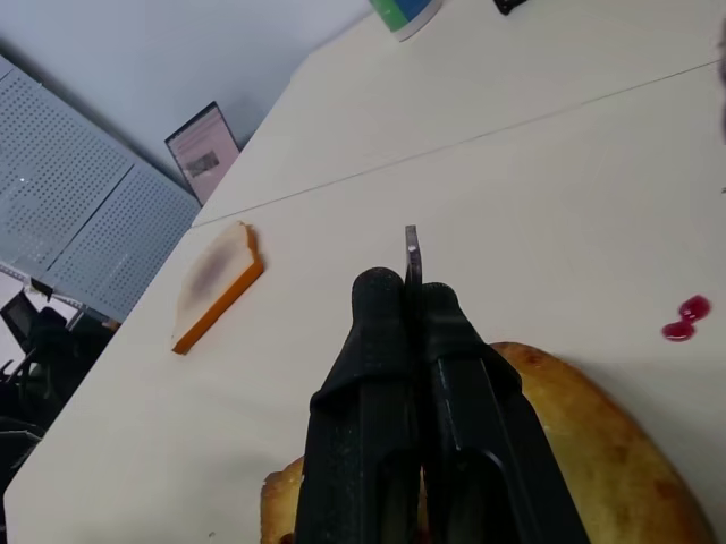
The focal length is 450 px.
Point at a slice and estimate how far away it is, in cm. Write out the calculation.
Position in the image: (228, 266)
Opposite edges: (175, 323), (255, 238)
Size in pixels = √((255 − 175)² + (323 − 238)²) = 117 px
Actual size ≈ 11.2 cm
Depth = focal length × actual size ÷ size in pixels = 450 × 11.2 ÷ 117 = 43.1 cm
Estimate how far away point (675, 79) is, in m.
0.196
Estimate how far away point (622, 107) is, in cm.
20.8
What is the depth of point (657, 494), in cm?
10.6
